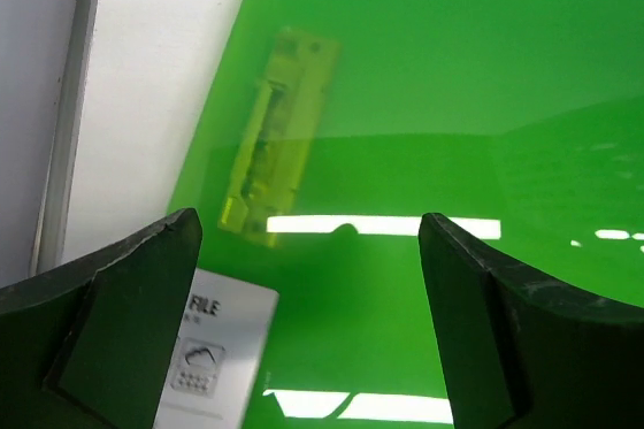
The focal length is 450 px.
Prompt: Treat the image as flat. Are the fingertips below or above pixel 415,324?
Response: above

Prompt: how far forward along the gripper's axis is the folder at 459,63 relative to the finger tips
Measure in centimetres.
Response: about 9.8 cm

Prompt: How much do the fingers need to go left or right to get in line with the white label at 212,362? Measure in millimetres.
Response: left 39 mm

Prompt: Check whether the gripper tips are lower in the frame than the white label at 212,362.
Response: no

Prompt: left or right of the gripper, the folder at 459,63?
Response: right

